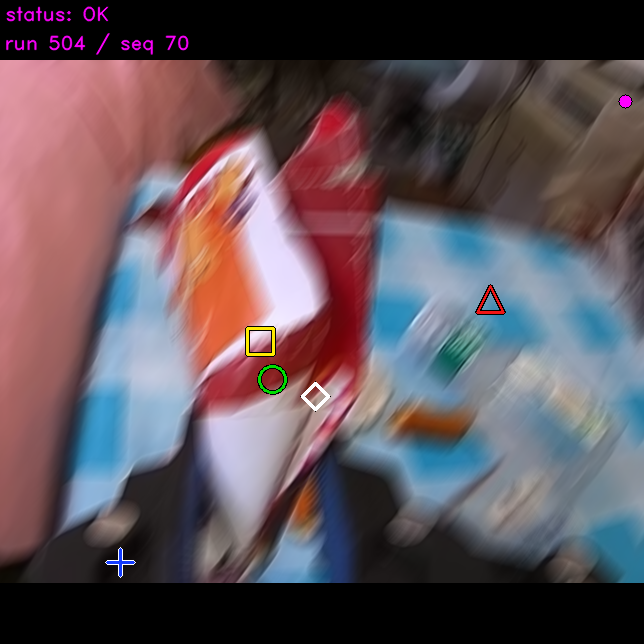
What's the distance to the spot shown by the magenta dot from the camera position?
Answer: 936mm
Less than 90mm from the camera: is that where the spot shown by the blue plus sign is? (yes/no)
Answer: Yes
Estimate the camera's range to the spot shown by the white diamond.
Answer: 104mm
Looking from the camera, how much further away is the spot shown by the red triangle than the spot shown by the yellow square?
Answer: 363mm
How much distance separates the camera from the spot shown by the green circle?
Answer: 100mm
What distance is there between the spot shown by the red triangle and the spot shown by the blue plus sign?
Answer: 435mm
